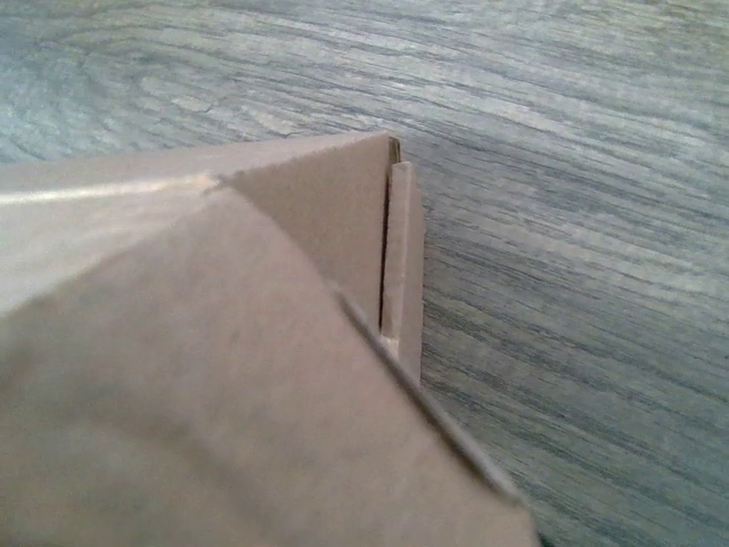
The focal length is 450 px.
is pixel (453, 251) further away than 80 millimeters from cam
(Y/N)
Y.
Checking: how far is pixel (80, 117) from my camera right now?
Roughly 223 millimeters.
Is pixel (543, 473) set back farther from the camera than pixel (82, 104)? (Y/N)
N.
